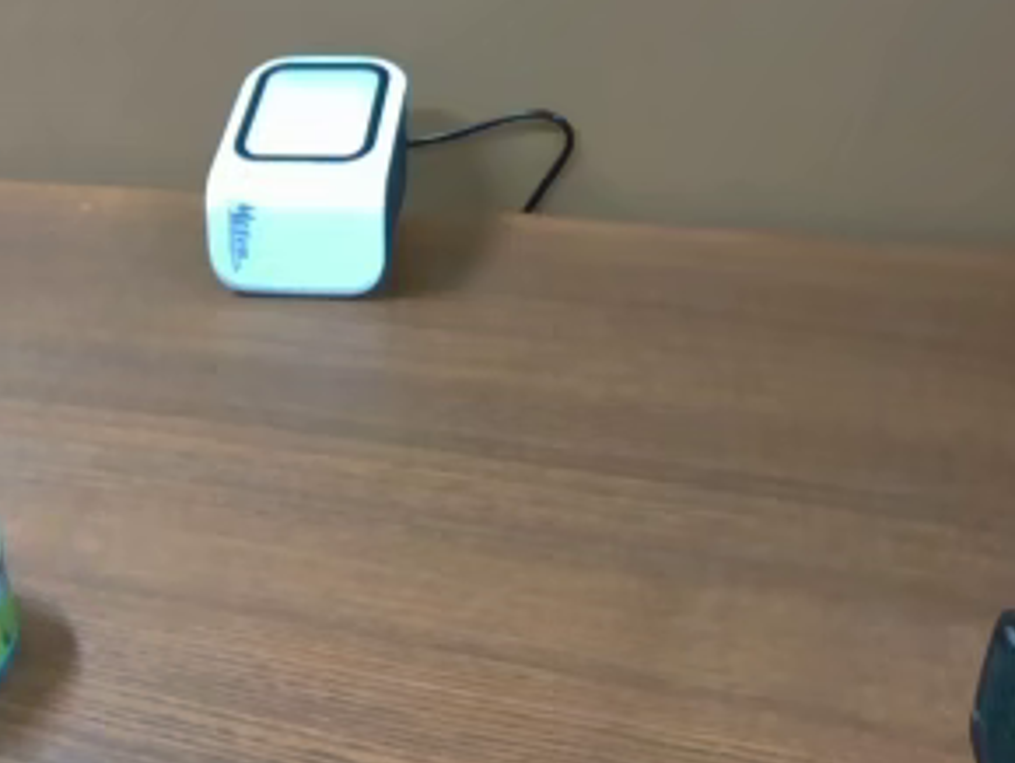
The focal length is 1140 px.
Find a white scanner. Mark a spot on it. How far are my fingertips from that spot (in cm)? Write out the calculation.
Where the fingertips would meet: pixel (428, 661), depth ≈ 9.5 cm
White scanner: pixel (306, 176), depth ≈ 54.8 cm
Forward = object depth − fingertip depth = 54.8 − 9.5 = 45.3 cm
Right of the fingertips ≈ -6.0 cm
Down from the fingertips ≈ -6.7 cm
Total distance = √(forward² + right² + down²) = √(45.3² + (-6.0)² + (-6.7)²) = 46.2 cm
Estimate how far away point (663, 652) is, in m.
0.342
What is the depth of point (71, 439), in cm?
45.7
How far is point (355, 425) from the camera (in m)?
0.459
